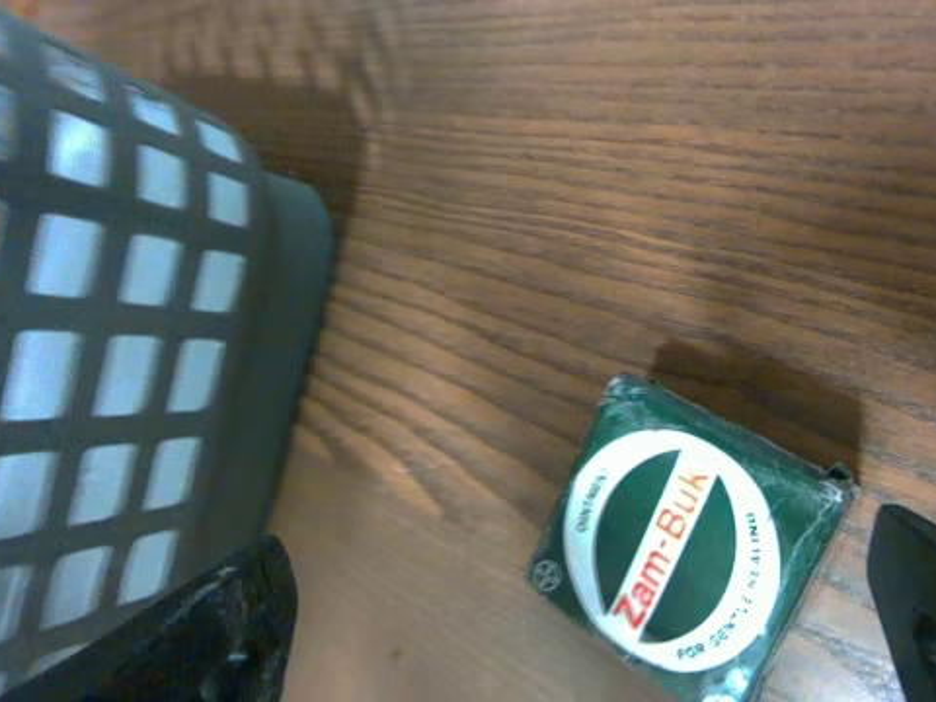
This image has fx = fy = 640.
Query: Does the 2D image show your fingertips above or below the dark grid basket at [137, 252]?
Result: Below
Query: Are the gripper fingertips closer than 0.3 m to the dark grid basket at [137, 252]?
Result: Yes
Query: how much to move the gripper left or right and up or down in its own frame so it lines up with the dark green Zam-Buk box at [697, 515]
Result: 0.031 m right; 0.025 m down
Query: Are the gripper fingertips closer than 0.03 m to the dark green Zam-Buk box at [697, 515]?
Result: No
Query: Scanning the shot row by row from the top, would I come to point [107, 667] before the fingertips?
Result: No
